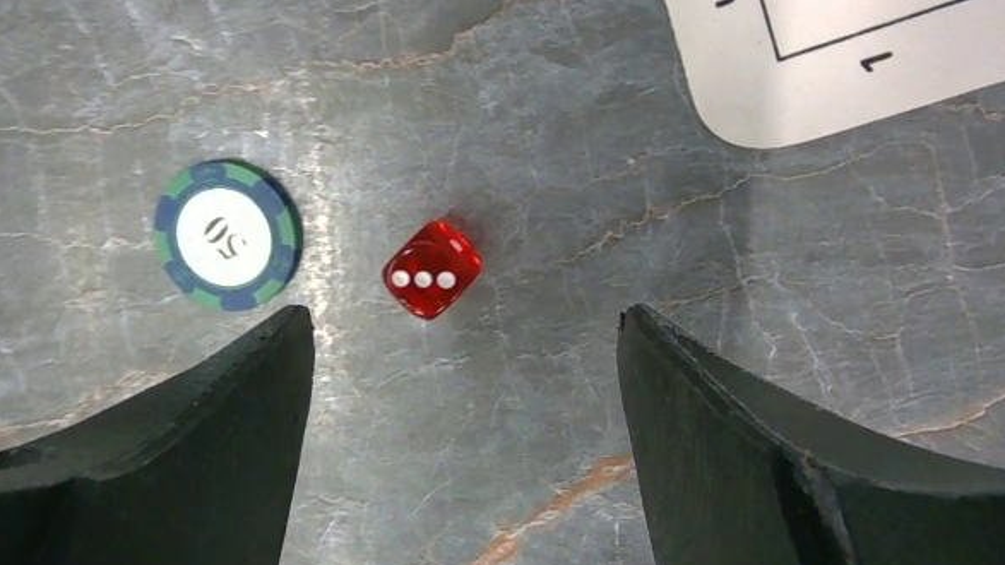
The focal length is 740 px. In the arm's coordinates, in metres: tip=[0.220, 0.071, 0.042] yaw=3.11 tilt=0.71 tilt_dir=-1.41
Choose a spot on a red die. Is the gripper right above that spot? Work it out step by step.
Red die: at (432, 267)
Where the gripper would land: (489, 274)
Error right in the image ≈ -0.011 m
Error up in the image ≈ 0.005 m
Image right, in the arm's axes = (cos(yaw), sin(yaw)) = (cos(3.11), sin(3.11)) = (-1.000, 0.032)
Image up, in the arm's axes = (-sin(yaw), cos(yaw)) = (-0.032, -1.000)
Move = error right × image right + error up × image up = -0.011 × (-1.000, 0.032) + 0.005 × (-0.032, -1.000) = (0.011, -0.005) m
Goal = tip + move = (0.220, 0.071) + (0.011, -0.005) = (0.231, 0.066) m
Distance to move = √(0.011² + (-0.005)²) = 0.012 m
Lined up (within 0.02 m)? 0.012 < 0.02, so yes
